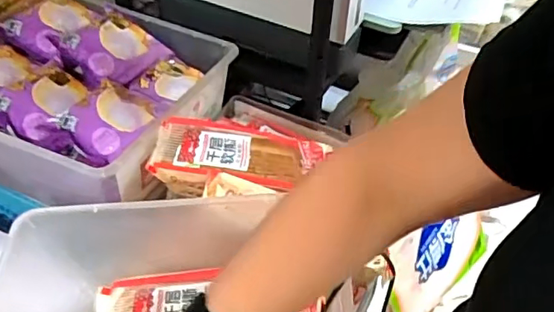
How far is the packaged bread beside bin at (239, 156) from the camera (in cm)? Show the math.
Opposite edges: (155, 143), (331, 151)
Real size: about 19.7 cm
Size in the image = sqrt((331 - 155)^2 + (151 - 143)^2) = 176 px
Focal length: about 540 px
Depth = focal length * real size / size in the image = 540 * 19.7 / 176 = 60.4 cm
